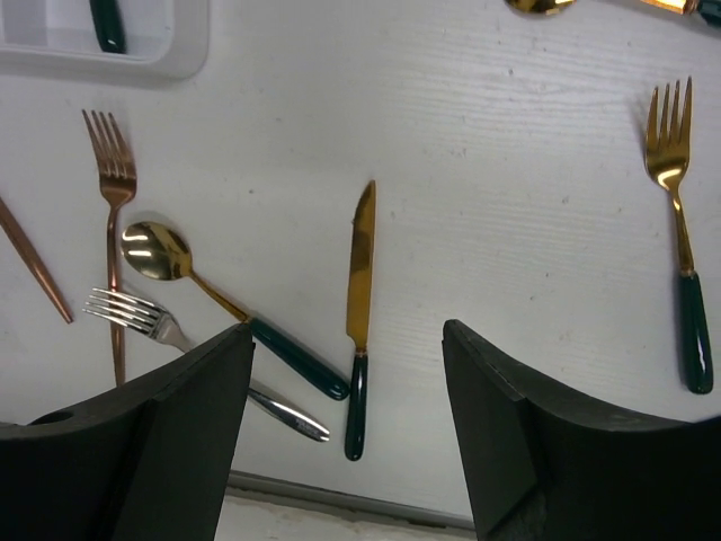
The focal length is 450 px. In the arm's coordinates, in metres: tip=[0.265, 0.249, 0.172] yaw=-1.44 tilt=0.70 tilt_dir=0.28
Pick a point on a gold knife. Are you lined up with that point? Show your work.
Gold knife: pixel (361, 259)
Where the gripper would land if lowered straight down: (384, 262)
Gap right in the image ≈ -0.015 m
Gap up in the image ≈ 0.002 m
Image right, in the arm's axes = (cos(yaw), sin(yaw)) = (cos(-1.44), sin(-1.44)) = (0.130, -0.991)
Image up, in the arm's axes = (-sin(yaw), cos(yaw)) = (0.991, 0.130)
Move = gap right * image right + gap up * image up = -0.015 * (0.130, -0.991) + 0.002 * (0.991, 0.130) = (0.000, 0.015) m
Goal = tip + move = (0.265, 0.249) + (0.000, 0.015) = (0.265, 0.264) m
Distance to move = sqrt(0.000^2 + 0.015^2) = 0.015 m
Lined up (within 0.02 m)? 0.015 < 0.02, so yes
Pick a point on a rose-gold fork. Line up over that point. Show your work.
Rose-gold fork: pixel (110, 192)
Where the gripper would land if lowered straight down: (384, 262)
Gap right in the image ≈ -0.184 m
Gap up in the image ≈ 0.048 m
Image right, in the arm's axes = (cos(yaw), sin(yaw)) = (cos(-1.44), sin(-1.44)) = (0.130, -0.991)
Image up, in the arm's axes = (-sin(yaw), cos(yaw)) = (0.991, 0.130)
Move = gap right * image right + gap up * image up = -0.184 * (0.130, -0.991) + 0.048 * (0.991, 0.130) = (0.024, 0.189) m
Goal = tip + move = (0.265, 0.249) + (0.024, 0.189) = (0.289, 0.438) m
Distance to move = sqrt(0.024^2 + 0.189^2) = 0.191 m
Lined up before the move (within 0.02 m)? 0.191 >= 0.02, so no
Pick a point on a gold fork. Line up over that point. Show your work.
Gold fork: pixel (675, 169)
Where the gripper would land if lowered straight down: (384, 262)
Gap right in the image ≈ 0.171 m
Gap up in the image ≈ 0.055 m
Image right, in the arm's axes = (cos(yaw), sin(yaw)) = (cos(-1.44), sin(-1.44)) = (0.130, -0.991)
Image up, in the arm's axes = (-sin(yaw), cos(yaw)) = (0.991, 0.130)
Move = gap right * image right + gap up * image up = 0.171 * (0.130, -0.991) + 0.055 * (0.991, 0.130) = (0.077, -0.162) m
Goal = tip + move = (0.265, 0.249) + (0.077, -0.162) = (0.342, 0.087) m
Distance to move = sqrt(0.077^2 + (-0.162)^2) = 0.179 m
Lined up before the move (within 0.02 m)? 0.179 >= 0.02, so no
